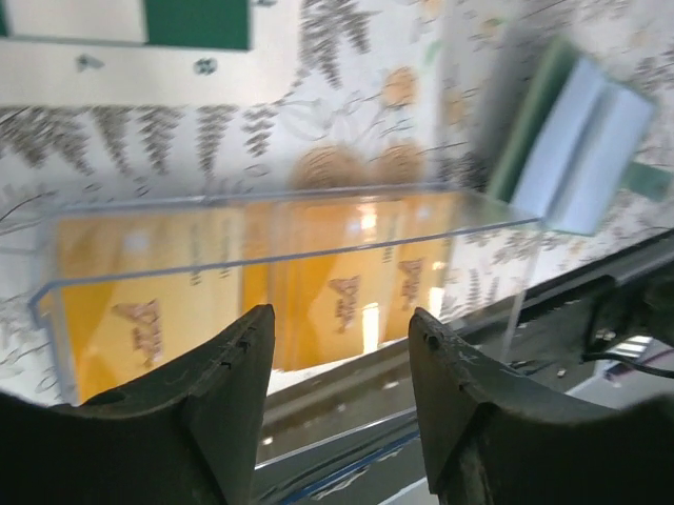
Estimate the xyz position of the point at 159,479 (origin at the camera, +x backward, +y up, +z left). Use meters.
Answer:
(-0.059, -0.030, 0.023)

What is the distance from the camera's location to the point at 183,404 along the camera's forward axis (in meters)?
0.069

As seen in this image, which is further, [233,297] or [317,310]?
[317,310]

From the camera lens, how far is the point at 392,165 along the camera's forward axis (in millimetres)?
227

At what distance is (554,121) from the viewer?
0.242m

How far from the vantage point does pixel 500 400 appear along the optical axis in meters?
0.072

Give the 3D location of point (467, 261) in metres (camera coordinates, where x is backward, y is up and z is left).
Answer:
(-0.289, -0.006, -0.084)

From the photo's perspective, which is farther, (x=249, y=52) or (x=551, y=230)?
(x=551, y=230)

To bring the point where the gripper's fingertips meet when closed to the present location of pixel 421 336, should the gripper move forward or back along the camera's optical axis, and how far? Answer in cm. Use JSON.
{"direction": "back", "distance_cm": 3.2}

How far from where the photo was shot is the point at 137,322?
0.587 feet

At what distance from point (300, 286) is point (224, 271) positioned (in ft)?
0.119

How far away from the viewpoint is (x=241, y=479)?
0.102 m

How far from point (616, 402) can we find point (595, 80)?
0.438 m

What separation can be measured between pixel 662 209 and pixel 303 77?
371mm

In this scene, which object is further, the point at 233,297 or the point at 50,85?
the point at 233,297

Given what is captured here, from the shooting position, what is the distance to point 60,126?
0.153 metres

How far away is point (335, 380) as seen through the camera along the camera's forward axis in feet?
0.898

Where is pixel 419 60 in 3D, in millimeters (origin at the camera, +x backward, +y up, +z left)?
(-210, 89, -39)

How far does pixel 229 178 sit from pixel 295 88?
46 millimetres

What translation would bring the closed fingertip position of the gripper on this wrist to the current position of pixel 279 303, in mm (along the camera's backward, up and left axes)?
(-59, -3, 27)

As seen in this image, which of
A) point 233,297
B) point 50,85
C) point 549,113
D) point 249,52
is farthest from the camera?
point 549,113

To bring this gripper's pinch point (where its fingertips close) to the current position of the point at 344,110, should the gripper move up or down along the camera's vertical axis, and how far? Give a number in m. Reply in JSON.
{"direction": "up", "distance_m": 0.083}

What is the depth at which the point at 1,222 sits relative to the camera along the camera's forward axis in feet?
0.510

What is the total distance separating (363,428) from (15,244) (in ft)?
0.760

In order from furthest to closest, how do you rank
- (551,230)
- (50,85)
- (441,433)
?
(551,230) > (50,85) > (441,433)

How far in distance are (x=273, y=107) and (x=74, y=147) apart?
7.4cm

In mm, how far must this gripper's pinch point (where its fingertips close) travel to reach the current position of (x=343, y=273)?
68
